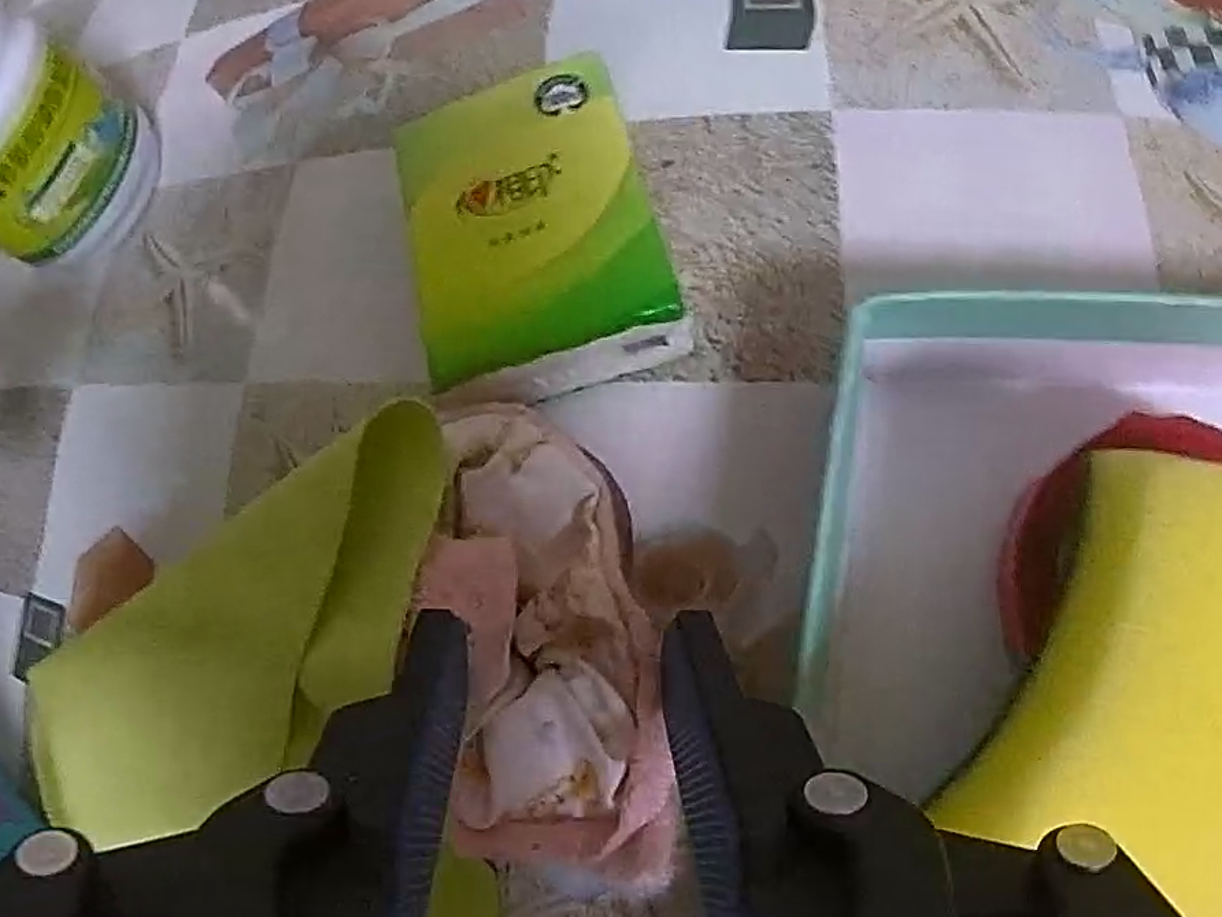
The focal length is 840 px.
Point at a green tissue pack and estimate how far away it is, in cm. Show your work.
Pixel: (534, 215)
Edges: (409, 252), (644, 182)
Apparent span = sqrt((644 - 409)^2 + (252 - 182)^2) = 245 px
True span: about 4.6 cm
Distance from the camera = focal length * true span / apparent span = 840 * 4.6 / 245 = 15.8 cm
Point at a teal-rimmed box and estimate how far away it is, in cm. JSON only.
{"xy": [829, 490], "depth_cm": 11.3}
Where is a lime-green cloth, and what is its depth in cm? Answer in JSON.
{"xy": [240, 668], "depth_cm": 12.9}
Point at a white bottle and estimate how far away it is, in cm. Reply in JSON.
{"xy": [21, 133], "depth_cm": 17.4}
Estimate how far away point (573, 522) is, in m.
0.14
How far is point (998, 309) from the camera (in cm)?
11.6
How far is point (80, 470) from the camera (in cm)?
20.3
